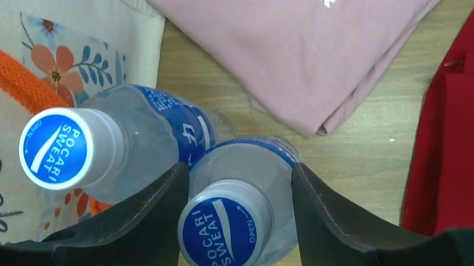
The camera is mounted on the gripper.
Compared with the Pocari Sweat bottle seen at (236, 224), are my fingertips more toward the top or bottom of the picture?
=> top
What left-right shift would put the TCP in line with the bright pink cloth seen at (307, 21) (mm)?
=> 54 mm to the right
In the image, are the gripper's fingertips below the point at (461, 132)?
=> yes
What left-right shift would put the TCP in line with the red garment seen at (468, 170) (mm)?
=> 175 mm to the right
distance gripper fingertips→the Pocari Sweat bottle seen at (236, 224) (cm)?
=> 4.3 cm
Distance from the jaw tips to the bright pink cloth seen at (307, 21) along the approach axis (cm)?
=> 17.4 cm
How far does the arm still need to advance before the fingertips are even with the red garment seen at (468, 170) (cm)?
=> 6.1 cm
